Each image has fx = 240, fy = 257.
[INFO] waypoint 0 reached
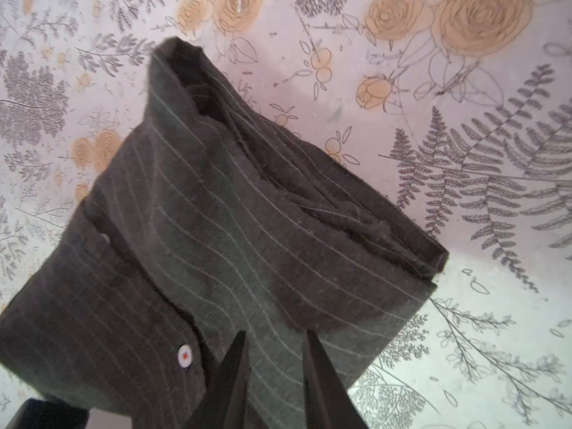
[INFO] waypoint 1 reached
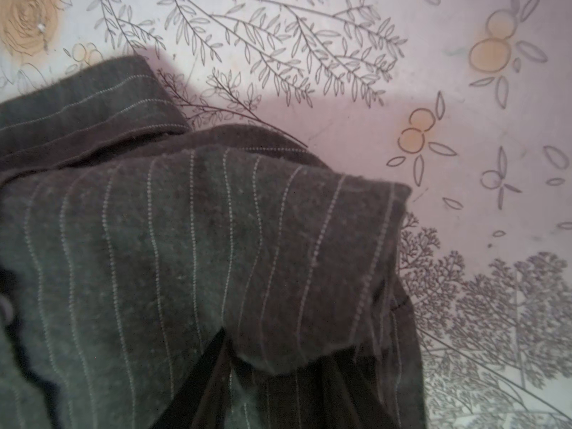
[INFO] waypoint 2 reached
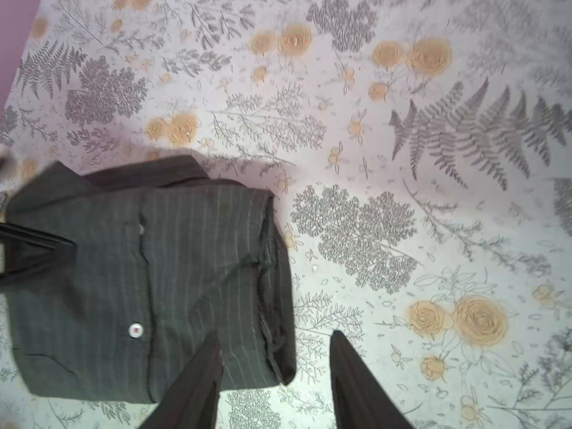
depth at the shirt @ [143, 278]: 0.221 metres
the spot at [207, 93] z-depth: 0.303 metres
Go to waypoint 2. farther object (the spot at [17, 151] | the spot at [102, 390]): the spot at [17, 151]
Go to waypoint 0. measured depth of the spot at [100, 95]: 0.223 metres
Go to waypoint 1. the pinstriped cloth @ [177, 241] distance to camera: 0.083 metres
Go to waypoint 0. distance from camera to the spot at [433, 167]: 0.133 metres
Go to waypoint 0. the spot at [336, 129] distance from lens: 0.149 metres
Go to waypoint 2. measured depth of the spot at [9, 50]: 0.405 metres
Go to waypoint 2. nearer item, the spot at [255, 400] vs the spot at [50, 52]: the spot at [255, 400]
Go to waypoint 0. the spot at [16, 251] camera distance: 0.295 metres
